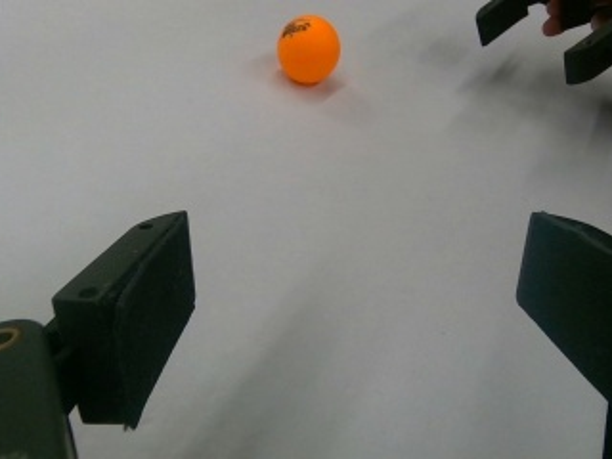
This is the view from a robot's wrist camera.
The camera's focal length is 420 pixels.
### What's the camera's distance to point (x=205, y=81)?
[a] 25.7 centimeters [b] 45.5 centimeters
[a] 25.7 centimeters

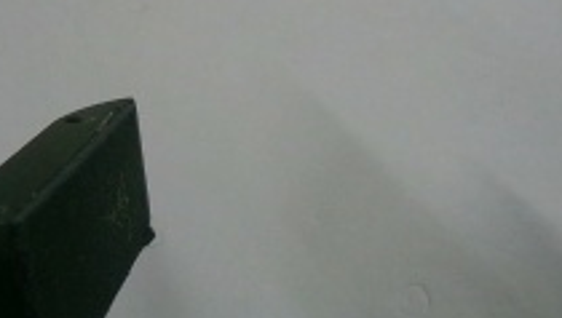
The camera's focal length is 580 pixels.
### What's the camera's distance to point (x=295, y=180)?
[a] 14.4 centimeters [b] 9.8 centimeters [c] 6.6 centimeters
[a] 14.4 centimeters

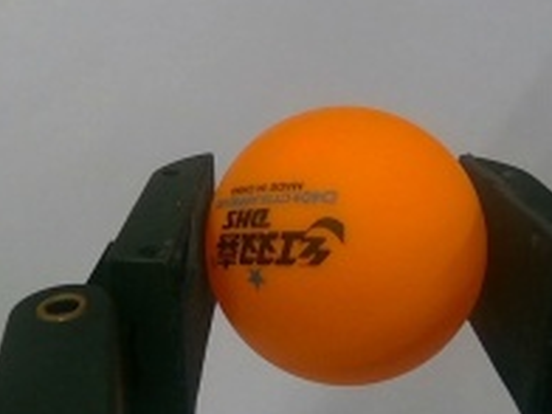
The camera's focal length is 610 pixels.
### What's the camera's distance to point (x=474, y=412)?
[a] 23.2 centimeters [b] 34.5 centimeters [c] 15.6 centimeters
[a] 23.2 centimeters

